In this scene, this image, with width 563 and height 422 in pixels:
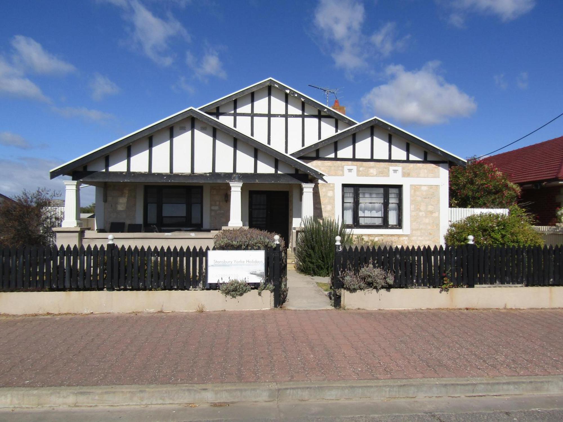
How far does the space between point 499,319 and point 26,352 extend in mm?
7510

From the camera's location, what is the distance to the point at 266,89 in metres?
16.5

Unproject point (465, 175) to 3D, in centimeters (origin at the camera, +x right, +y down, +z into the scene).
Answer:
(719, -137, 1695)

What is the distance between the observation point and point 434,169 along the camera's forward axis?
14625 millimetres

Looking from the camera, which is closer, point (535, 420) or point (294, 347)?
point (535, 420)

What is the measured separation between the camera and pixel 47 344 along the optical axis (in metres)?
6.20

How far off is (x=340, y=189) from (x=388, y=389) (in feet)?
32.4

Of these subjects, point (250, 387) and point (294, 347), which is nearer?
point (250, 387)

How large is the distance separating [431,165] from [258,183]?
6.12 m

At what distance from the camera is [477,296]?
27.2 ft

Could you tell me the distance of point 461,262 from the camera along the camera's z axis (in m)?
8.51

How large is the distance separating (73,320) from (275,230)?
343 inches

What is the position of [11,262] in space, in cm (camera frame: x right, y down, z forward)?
(-494, 93, 791)

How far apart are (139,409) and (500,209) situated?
44.0 ft

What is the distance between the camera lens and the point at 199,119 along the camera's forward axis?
1230 cm

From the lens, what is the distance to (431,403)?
15.5 ft

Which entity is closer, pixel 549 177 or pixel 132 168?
pixel 132 168

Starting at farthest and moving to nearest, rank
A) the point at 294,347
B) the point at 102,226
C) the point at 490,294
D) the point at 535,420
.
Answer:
the point at 102,226
the point at 490,294
the point at 294,347
the point at 535,420

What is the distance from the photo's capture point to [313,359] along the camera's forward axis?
559cm

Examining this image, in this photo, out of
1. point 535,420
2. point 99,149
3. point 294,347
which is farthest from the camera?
point 99,149

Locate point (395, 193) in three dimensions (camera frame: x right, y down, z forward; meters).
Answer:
(3.84, -0.60, 14.64)

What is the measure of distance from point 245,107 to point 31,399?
43.4 feet

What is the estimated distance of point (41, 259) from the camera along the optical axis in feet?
26.2
